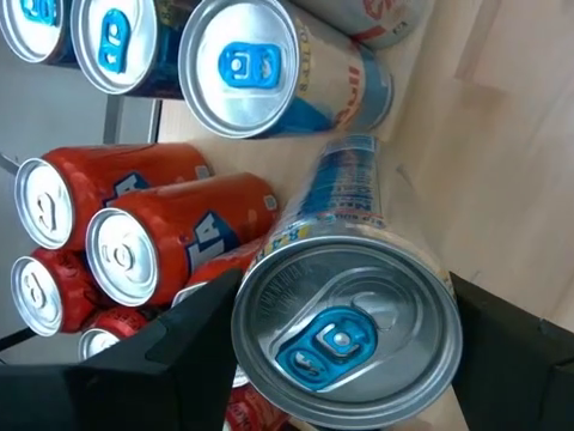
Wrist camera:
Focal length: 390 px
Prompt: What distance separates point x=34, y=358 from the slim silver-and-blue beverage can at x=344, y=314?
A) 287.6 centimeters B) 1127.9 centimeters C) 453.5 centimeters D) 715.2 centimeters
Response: A

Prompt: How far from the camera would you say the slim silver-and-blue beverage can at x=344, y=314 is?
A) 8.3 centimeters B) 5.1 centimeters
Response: A

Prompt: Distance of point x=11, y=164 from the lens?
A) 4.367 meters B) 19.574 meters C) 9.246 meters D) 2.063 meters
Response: D

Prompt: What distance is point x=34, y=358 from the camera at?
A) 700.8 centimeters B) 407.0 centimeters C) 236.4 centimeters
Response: C

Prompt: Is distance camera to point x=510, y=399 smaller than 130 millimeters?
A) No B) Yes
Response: B

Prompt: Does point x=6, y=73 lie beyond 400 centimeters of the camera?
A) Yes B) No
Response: B

